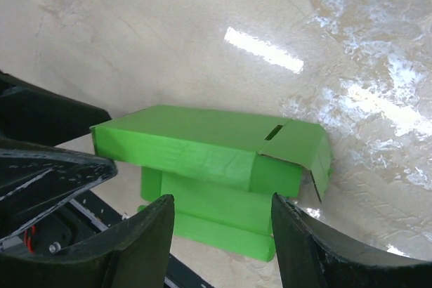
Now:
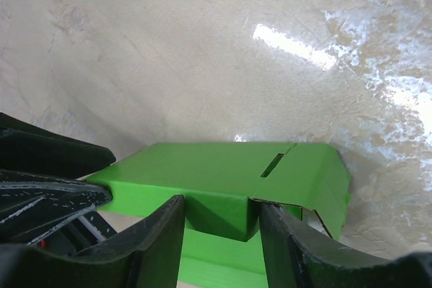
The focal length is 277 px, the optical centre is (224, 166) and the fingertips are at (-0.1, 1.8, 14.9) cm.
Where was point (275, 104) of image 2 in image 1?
[266, 72]
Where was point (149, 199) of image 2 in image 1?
[161, 150]
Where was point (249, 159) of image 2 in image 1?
[252, 125]
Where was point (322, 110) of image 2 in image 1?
[308, 74]
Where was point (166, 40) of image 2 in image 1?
[162, 19]
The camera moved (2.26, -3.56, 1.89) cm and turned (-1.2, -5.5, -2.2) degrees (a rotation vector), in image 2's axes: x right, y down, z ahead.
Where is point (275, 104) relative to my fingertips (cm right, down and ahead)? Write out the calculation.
Match in image 1: (266, 72)
Lens distortion: small
With the camera's turn undone = (266, 72) rotated by (1.2, 5.5, 2.2) degrees = (298, 66)
Disparity in y = 66 - 104 = -38 px
Pixels from centre = 66 - 166 = -100 px
Depth = (focal length · move down - pixels from centre · move ahead) / disparity = (277 · (-3.56) - (-100) · 1.89) / (-38) = (-986.12 - (-189)) / (-38) = -797.12 / (-38) = 21.0 cm
Right of the camera = (x - centre x) · depth / focal length = (275 - 224) · 21.0 / 277 = 3.9 cm
Down from the camera = (y - centre y) · depth / focal length = (104 - 166) · 21.0 / 277 = -4.7 cm
Offset = (right, down, depth) - fingertips = (3.9, -4.7, 21.0) - (-0.1, 1.8, 14.9) = (4.0, -6.5, 6.1) cm
Between the fingers? no
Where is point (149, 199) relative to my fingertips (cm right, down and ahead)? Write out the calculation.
Match in image 1: (161, 150)
Lens distortion: small
With the camera's turn undone = (161, 150) rotated by (1.2, 5.5, 2.2) degrees = (189, 143)
Disparity in y = 143 - 199 = -56 px
Pixels from centre = 143 - 166 = -23 px
Depth = (focal length · move down - pixels from centre · move ahead) / disparity = (277 · (-3.56) - (-23) · 1.89) / (-56) = (-986.12 - (-43.47)) / (-56) = -942.65 / (-56) = 16.8 cm
Right of the camera = (x - centre x) · depth / focal length = (149 - 224) · 16.8 / 277 = -4.5 cm
Down from the camera = (y - centre y) · depth / focal length = (199 - 166) · 16.8 / 277 = 2.0 cm
Offset = (right, down, depth) - fingertips = (-4.5, 2.0, 16.8) - (-0.1, 1.8, 14.9) = (-4.4, 0.2, 1.9) cm
Between the fingers? maybe
